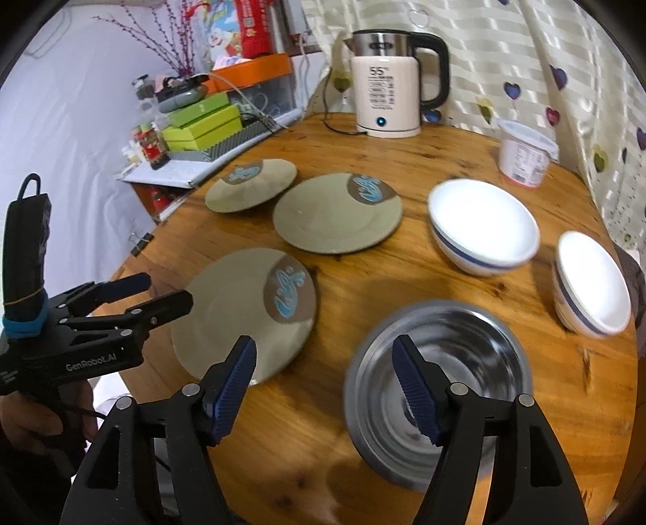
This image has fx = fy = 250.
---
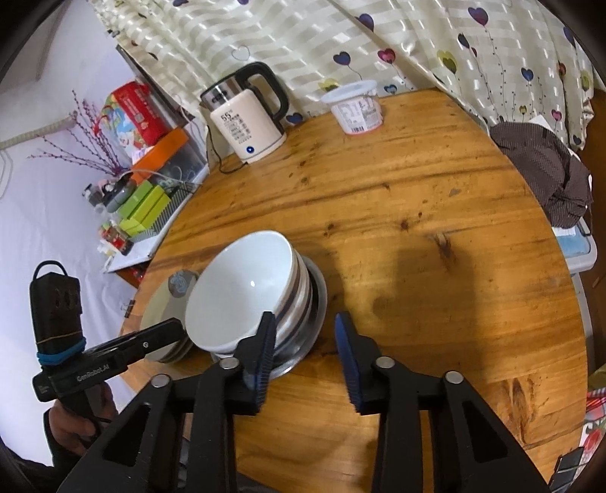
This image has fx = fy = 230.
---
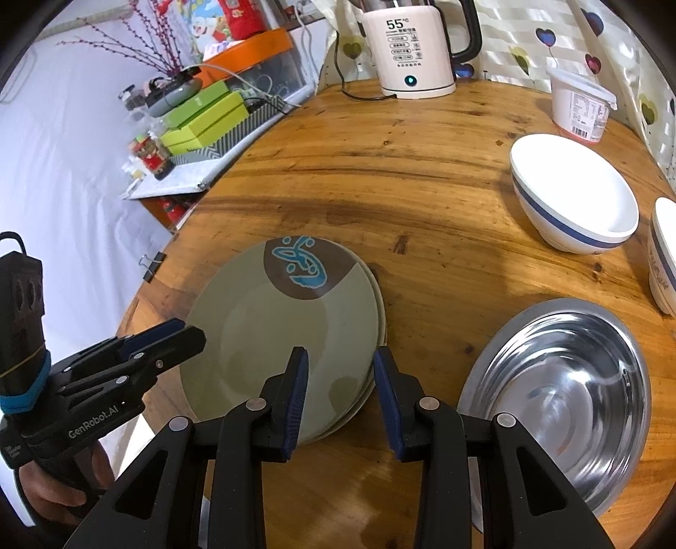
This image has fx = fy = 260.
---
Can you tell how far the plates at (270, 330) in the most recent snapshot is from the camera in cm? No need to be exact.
17

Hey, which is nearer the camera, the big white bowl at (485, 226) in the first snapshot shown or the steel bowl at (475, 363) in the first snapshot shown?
steel bowl

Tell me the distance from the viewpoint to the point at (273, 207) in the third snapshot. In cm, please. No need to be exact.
28

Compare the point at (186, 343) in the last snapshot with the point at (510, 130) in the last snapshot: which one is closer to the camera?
point at (186, 343) in the last snapshot

